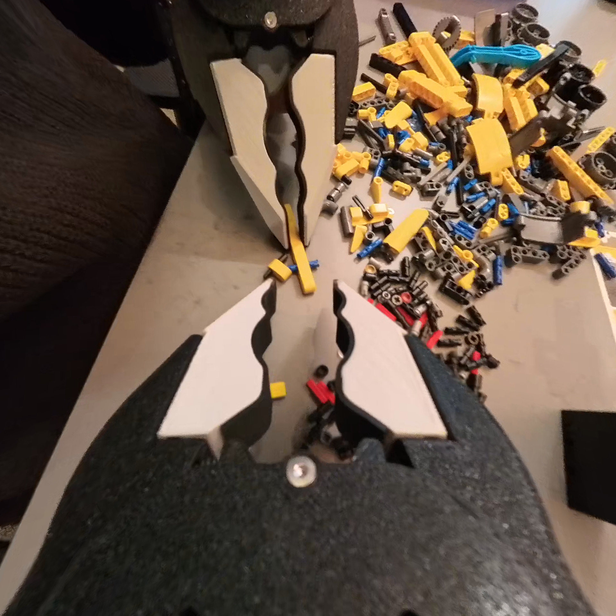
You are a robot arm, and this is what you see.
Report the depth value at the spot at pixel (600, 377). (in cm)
Around 18.4cm.

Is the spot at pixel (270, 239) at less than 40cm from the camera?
Yes.

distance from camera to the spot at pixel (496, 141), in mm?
Around 220mm.

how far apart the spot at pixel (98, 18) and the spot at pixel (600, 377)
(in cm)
Around 47.7cm.

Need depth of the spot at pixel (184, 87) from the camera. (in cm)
Around 22.8cm.

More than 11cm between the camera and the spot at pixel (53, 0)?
Yes.

